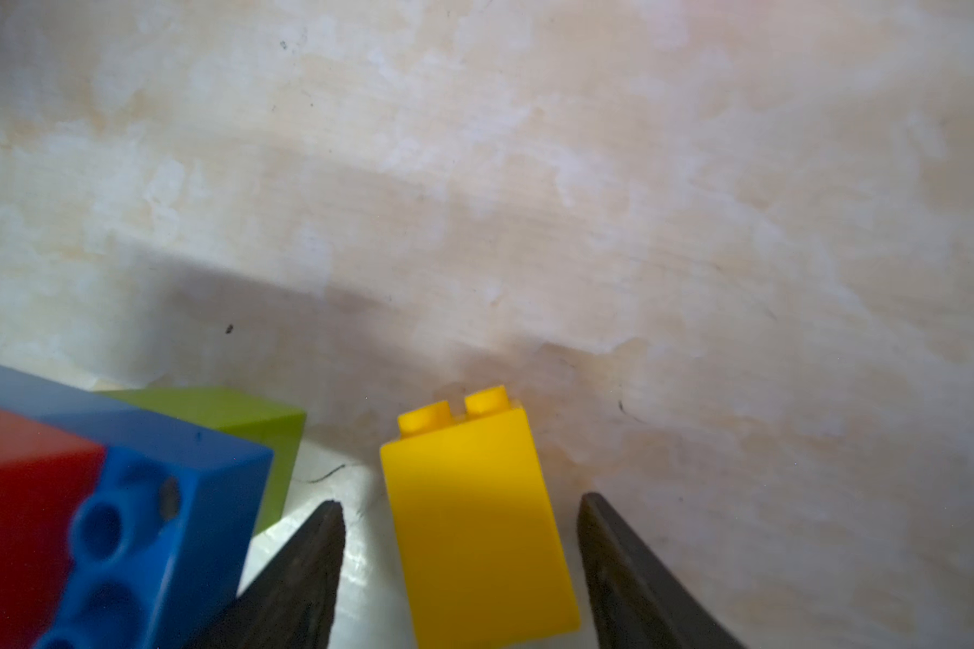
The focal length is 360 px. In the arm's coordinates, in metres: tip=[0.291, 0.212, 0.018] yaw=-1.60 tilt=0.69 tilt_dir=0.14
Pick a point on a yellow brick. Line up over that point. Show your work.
Yellow brick: at (475, 528)
Where the gripper would land: (463, 519)
Offset right in the picture ≈ 0.006 m
Offset up in the picture ≈ 0.005 m (measured in the arm's xy plane; from this camera angle, the point appears below the landing spot)
Picture right, in the arm's axes = (cos(yaw), sin(yaw)) = (cos(-1.60), sin(-1.60)) = (-0.029, -1.000)
Picture up, in the arm's axes = (-sin(yaw), cos(yaw)) = (1.000, -0.029)
Move = offset right × picture right + offset up × picture up = 0.006 × (-0.029, -1.000) + 0.005 × (1.000, -0.029) = (0.005, -0.006) m
Target = tip + move = (0.291, 0.212) + (0.005, -0.006) = (0.296, 0.206) m
Distance to move = √(0.005² + (-0.006)²) = 0.008 m
Lined up before moving (within 0.02 m)? 0.008 < 0.02, so yes
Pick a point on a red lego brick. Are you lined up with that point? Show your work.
Red lego brick: at (28, 469)
Where the gripper would land: (463, 519)
Offset right in the picture ≈ -0.048 m
Offset up in the picture ≈ 0.020 m
Picture right, in the arm's axes = (cos(yaw), sin(yaw)) = (cos(-1.60), sin(-1.60)) = (-0.029, -1.000)
Picture up, in the arm's axes = (-sin(yaw), cos(yaw)) = (1.000, -0.029)
Move = offset right × picture right + offset up × picture up = -0.048 × (-0.029, -1.000) + 0.020 × (1.000, -0.029) = (0.021, 0.047) m
Target = tip + move = (0.291, 0.212) + (0.021, 0.047) = (0.312, 0.259) m
Distance to move = √(0.021² + 0.047²) = 0.051 m
Lined up (within 0.02 m)? 0.051 ≥ 0.02, so no
